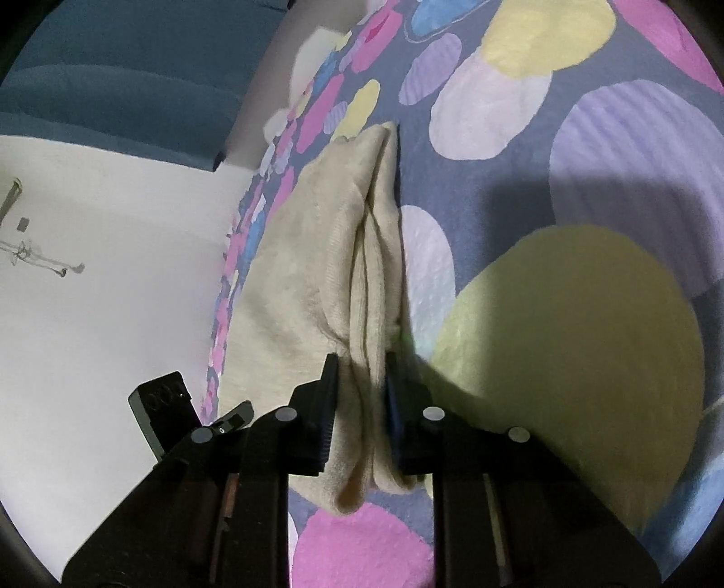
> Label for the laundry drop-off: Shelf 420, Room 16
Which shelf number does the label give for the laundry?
The label gives shelf 420.
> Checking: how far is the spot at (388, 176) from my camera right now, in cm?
17.1
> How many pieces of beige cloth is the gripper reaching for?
One
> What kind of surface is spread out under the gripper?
A blue fabric sheet with big colourful dots
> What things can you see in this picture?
A beige cloth, a patterned sheet, dark blue fabric, a pale wall and a black gripper
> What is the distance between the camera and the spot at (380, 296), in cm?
13.6
